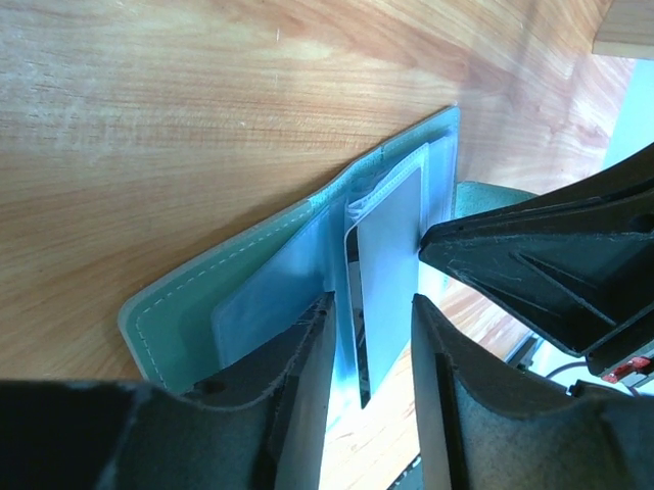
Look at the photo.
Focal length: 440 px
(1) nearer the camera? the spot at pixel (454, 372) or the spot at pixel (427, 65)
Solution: the spot at pixel (454, 372)
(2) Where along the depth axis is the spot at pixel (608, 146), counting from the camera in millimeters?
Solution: around 602 mm
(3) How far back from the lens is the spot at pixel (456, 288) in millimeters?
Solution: around 276 mm
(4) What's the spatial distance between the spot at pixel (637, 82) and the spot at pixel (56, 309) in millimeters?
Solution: around 755 mm
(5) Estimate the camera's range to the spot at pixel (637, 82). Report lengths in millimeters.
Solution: around 595 mm
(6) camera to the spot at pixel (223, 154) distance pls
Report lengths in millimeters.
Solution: around 111 mm
